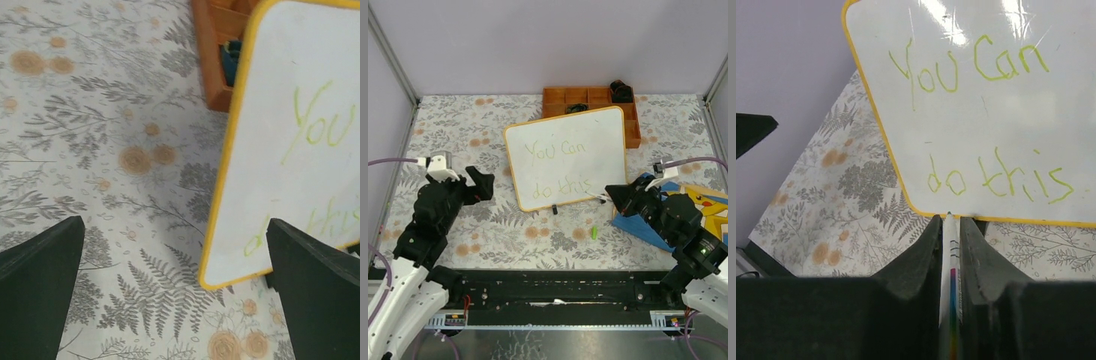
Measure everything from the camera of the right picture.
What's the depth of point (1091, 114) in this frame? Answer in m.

Around 0.263 m.

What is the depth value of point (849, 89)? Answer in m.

Roughly 0.817 m from the viewpoint.

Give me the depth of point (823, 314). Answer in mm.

Close to 32 mm.

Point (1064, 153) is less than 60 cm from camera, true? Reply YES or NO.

YES

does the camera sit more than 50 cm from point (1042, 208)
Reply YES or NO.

NO

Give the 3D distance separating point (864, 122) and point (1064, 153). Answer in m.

0.489 m or so.

